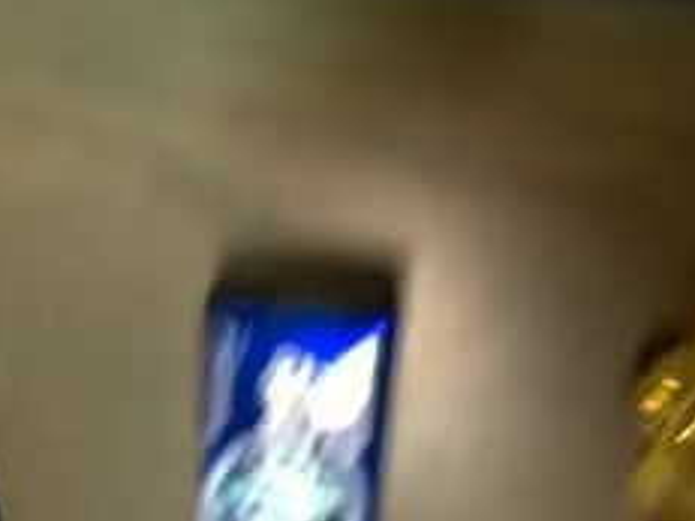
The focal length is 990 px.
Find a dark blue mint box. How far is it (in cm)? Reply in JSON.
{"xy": [299, 356], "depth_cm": 18.6}
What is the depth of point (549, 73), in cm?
20.3
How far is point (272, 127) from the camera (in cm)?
20.4
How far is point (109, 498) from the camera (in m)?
0.22
